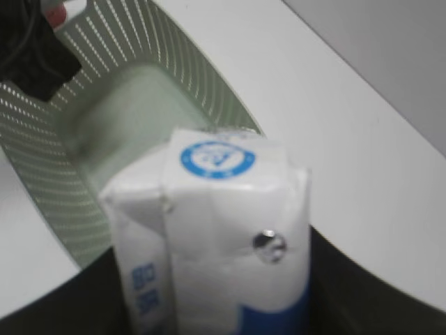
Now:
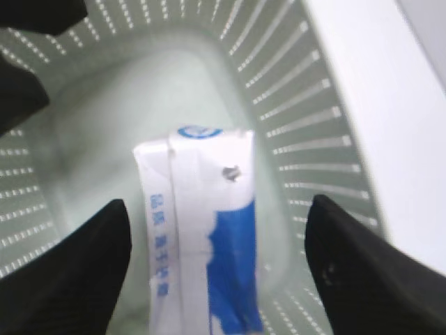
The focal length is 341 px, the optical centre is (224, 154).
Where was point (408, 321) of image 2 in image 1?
on the gripper
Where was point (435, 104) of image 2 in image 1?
[336, 79]
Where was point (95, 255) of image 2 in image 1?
on the gripper
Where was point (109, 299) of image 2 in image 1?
on the gripper
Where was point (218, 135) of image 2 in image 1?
moved
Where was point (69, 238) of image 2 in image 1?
on the gripper
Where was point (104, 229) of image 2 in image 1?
on the gripper
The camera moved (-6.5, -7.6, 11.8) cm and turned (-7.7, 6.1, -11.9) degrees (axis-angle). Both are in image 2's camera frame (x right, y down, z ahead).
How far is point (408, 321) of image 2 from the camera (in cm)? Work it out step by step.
Match in image 1: it moves with the camera, so can't triangulate
Depth by eye ≈ 6.2 cm
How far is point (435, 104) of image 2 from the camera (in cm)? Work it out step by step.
Match in image 1: (336, 79)
Lens distortion: small
Without the rotation = (336, 79) rotated by (7.7, -6.1, 11.9) degrees = (318, 54)
Disparity in x = 318 − 435 = -117 px
Pixels from centre = 318 − 224 = 94 px
Depth = (focal length × move right − pixels from centre × move ahead) ÷ disparity = (341 × (-6.5) − 94 × 11.8) ÷ (-117) = (-2216.5 − 1109.2) ÷ (-117) = -3325.7 ÷ (-117) = 28.4 cm
